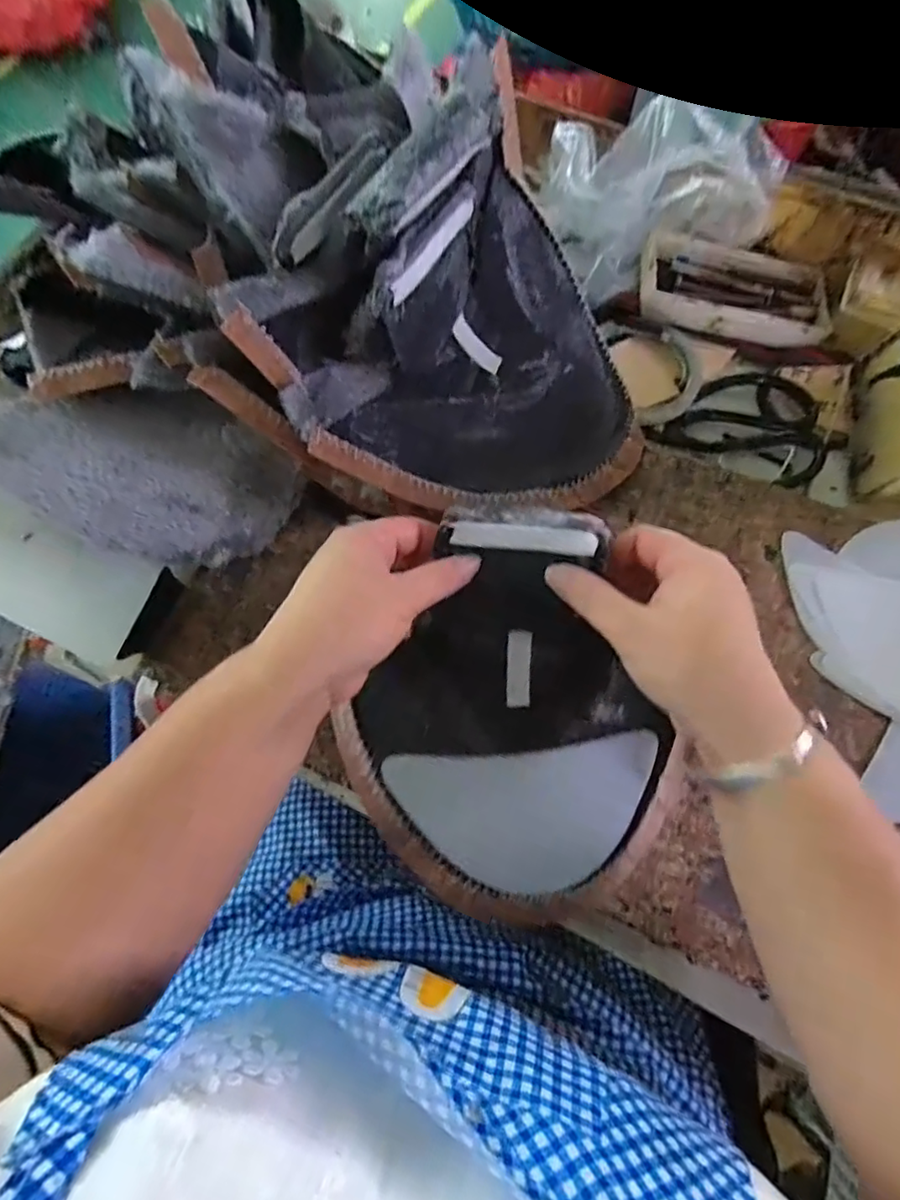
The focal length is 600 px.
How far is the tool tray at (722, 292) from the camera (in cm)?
47.1
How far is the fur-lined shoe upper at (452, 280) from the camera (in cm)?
36.3
